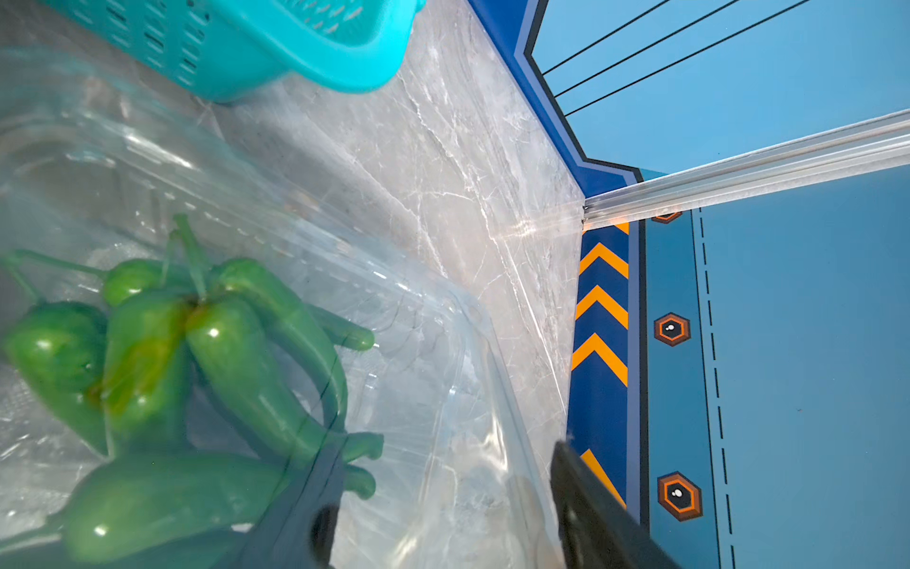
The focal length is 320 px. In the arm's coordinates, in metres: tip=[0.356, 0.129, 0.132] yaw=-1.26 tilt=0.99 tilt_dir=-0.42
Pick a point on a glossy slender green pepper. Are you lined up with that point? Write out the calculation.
Glossy slender green pepper: pixel (147, 360)
Spot straight below the gripper: (293, 407)
Error right in the picture: about -0.067 m
Error up in the picture: about 0.026 m
Picture right, in the arm's axes = (cos(yaw), sin(yaw)) = (cos(-1.26), sin(-1.26)) = (0.306, -0.952)
Picture up, in the arm's axes = (-sin(yaw), cos(yaw)) = (0.952, 0.306)
Move = error right * picture right + error up * picture up = -0.067 * (0.306, -0.952) + 0.026 * (0.952, 0.306) = (0.004, 0.072) m
Goal = tip + move = (0.356, 0.129) + (0.004, 0.072) = (0.360, 0.201) m
Length of the move = sqrt(0.004^2 + 0.072^2) = 0.072 m
Lined up (within 0.02 m)? 0.072 >= 0.02, so no
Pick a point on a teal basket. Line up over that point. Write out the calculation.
Teal basket: pixel (200, 52)
Spot straight below the gripper: (293, 407)
Error right in the picture: about -0.067 m
Error up in the picture: about 0.138 m
Picture right, in the arm's axes = (cos(yaw), sin(yaw)) = (cos(-1.26), sin(-1.26)) = (0.306, -0.952)
Picture up, in the arm's axes = (-sin(yaw), cos(yaw)) = (0.952, 0.306)
Move = error right * picture right + error up * picture up = -0.067 * (0.306, -0.952) + 0.138 * (0.952, 0.306) = (0.111, 0.106) m
Goal = tip + move = (0.356, 0.129) + (0.111, 0.106) = (0.467, 0.235) m
Length of the move = sqrt(0.111^2 + 0.106^2) = 0.153 m
Lined up before the move (within 0.02 m)? 0.153 >= 0.02, so no
